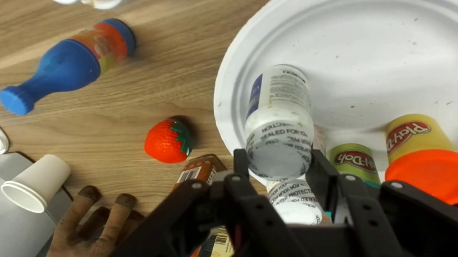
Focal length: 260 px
- Select false or true: the red-orange strawberry-shaped toy is to the left of the white bottle located at (279, 124).
A) false
B) true
- B) true
- Seen from the camera, is the motion right or left when the hand shifts sideways from where the white bottle located at (279, 124) is to where the red-orange strawberry-shaped toy is?
A) left
B) right
- A) left
- To stretch a string straight from the camera to one object, which needs the shorter string, the red-orange strawberry-shaped toy or the white bottle located at (279, 124)?
A) the red-orange strawberry-shaped toy
B) the white bottle
- B) the white bottle
- If the white bottle located at (279, 124) and the red-orange strawberry-shaped toy swapped places, would the white bottle located at (279, 124) look bigger to the camera afterward?
A) yes
B) no
- B) no
